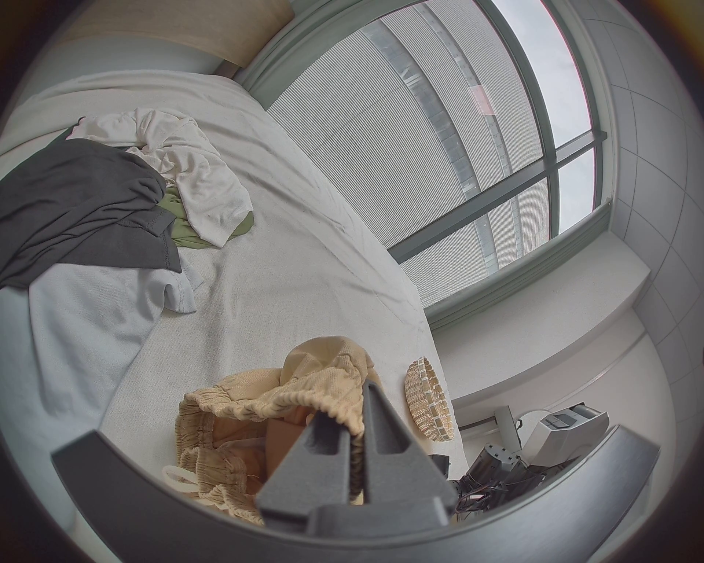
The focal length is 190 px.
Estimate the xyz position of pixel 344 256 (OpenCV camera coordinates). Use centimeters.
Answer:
(-2.4, -8.2, 63.2)

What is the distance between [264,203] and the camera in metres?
0.40

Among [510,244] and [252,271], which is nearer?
[252,271]

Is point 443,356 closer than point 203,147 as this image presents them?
No

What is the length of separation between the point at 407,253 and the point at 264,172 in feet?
3.92

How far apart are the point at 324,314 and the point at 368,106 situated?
1.18 meters

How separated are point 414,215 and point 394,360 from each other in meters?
1.13

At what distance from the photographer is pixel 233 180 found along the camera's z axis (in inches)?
11.57

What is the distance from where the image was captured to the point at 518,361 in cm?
131.9

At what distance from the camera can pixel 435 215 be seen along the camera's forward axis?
4.412ft

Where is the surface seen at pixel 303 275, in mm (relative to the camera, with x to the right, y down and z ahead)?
(-104, -13, 408)

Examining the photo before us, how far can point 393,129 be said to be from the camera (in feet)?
3.08

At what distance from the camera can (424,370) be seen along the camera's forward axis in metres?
0.48

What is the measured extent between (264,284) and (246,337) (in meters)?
0.10

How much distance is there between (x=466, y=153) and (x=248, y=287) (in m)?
1.50

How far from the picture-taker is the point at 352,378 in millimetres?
74

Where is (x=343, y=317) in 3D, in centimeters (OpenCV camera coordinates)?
(-1.9, 8.7, 45.7)

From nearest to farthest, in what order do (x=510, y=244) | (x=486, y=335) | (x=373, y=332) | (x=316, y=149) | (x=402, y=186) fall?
(x=373, y=332)
(x=316, y=149)
(x=402, y=186)
(x=510, y=244)
(x=486, y=335)

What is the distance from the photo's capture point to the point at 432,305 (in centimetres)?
180.6

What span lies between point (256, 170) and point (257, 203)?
0.13 m

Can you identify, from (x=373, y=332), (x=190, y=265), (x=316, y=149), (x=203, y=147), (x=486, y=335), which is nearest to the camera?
(x=190, y=265)

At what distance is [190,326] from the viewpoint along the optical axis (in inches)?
7.15

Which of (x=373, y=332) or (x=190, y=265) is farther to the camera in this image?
(x=373, y=332)
